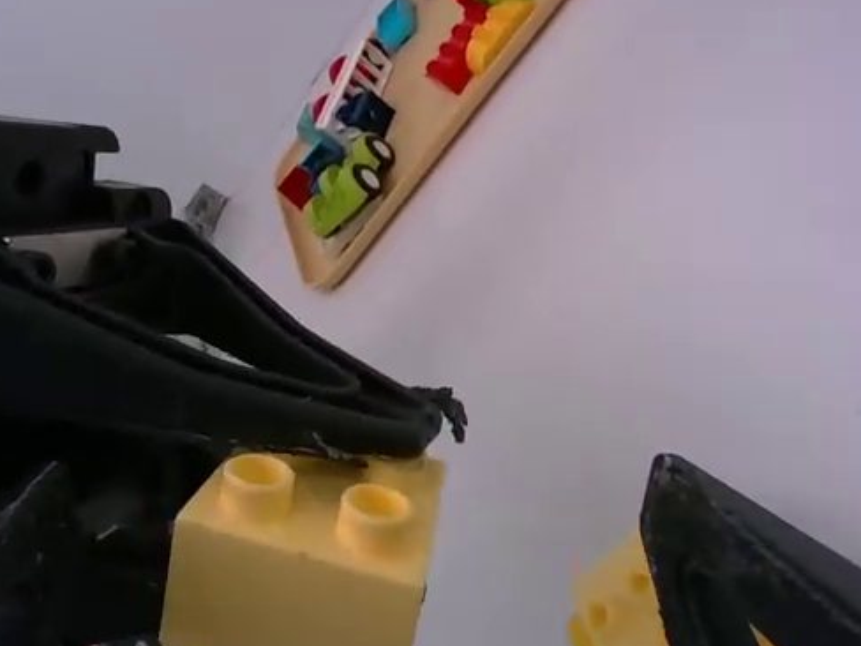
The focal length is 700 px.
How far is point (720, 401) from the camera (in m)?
0.243
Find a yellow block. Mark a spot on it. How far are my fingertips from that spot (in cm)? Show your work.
Where the fingertips would meet: at (361, 496), depth ~ 9.5 cm
Yellow block: at (293, 588), depth ~ 8.6 cm
Forward = object depth - fingertip depth = 8.6 - 9.5 = -0.9 cm
Right of the fingertips ~ -0.9 cm
Down from the fingertips ~ 0.9 cm
Total distance = sqrt(forward**2 + right**2 + down**2) = sqrt((-0.9)**2 + (-0.9)**2 + 0.9**2) = 1.6 cm
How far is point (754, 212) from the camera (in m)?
0.269
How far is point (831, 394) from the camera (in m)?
0.216
